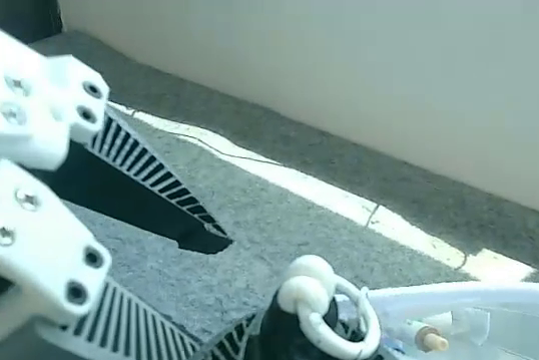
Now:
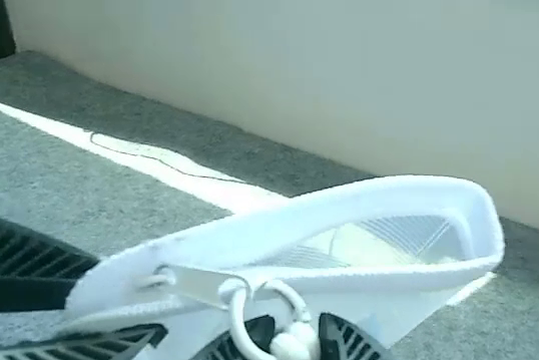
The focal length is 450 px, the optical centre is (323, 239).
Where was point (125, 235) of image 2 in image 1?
hidden
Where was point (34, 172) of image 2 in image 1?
hidden
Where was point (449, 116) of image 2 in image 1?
[489, 105]
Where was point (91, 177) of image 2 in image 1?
hidden
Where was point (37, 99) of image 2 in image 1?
hidden
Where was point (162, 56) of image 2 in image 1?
[204, 39]
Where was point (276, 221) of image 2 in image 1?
moved
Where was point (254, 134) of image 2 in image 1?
[291, 119]
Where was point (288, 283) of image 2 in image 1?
moved
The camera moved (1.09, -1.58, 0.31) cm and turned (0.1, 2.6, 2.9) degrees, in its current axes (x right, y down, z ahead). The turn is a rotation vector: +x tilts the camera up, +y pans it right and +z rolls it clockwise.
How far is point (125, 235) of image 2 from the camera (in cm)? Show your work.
Same point in image 1: hidden, so can't triangulate
Depth by eye ≈ 39.1 cm
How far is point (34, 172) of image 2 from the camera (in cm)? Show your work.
Same point in image 1: hidden, so can't triangulate
Depth by eye ≈ 43.9 cm
